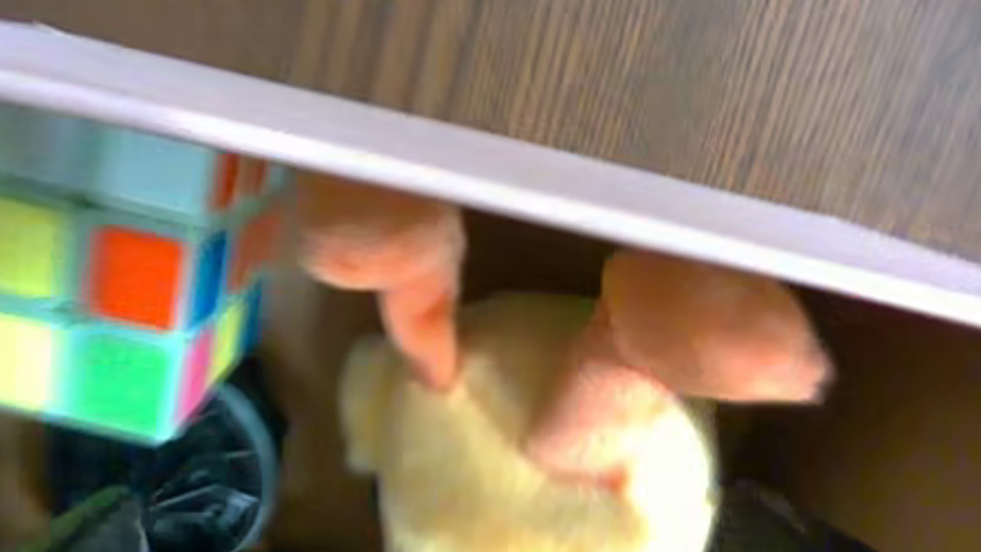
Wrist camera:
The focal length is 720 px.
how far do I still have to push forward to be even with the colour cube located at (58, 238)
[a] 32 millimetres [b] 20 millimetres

a

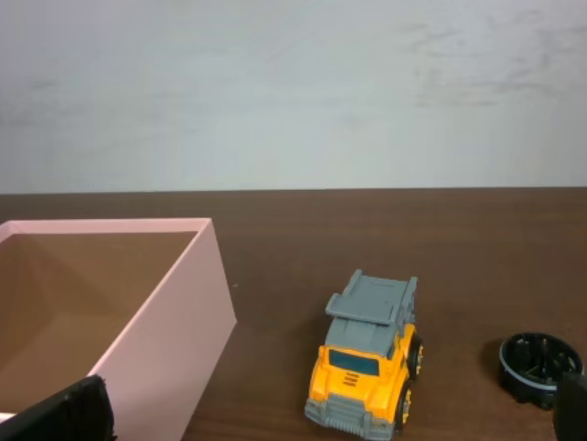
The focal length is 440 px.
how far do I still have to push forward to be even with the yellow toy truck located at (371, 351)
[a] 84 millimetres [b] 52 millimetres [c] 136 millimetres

c

